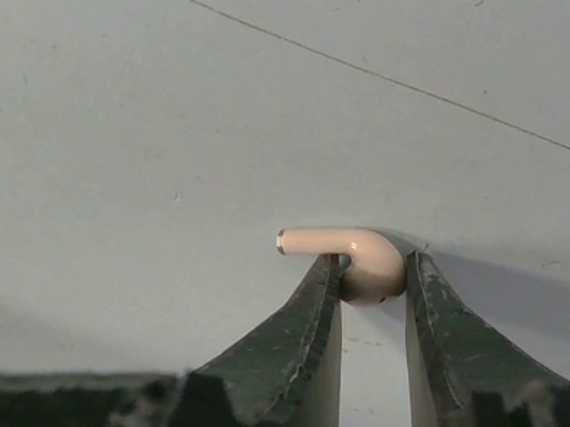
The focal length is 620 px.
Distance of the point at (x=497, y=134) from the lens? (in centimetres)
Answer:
Roughly 12.9 centimetres from the viewpoint.
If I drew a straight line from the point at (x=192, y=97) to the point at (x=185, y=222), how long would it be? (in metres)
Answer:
Approximately 0.032 metres.
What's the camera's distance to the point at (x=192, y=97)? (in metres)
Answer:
Roughly 0.142 metres.
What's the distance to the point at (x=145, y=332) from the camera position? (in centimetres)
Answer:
That's 17.6 centimetres.
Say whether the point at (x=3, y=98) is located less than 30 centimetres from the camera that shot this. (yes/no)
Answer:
yes
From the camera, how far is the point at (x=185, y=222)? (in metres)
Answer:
The point at (x=185, y=222) sits about 0.157 metres away.
